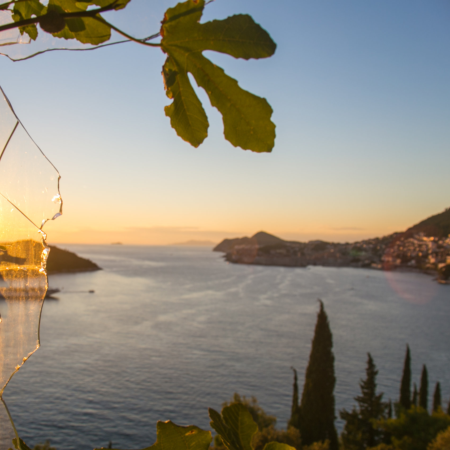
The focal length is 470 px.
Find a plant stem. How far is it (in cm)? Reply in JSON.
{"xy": [126, 34], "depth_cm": 51.6}
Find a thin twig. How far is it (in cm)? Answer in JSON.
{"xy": [63, 49], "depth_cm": 72.2}
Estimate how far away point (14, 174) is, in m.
0.699
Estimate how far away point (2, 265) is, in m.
0.733
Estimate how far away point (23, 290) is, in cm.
74.0
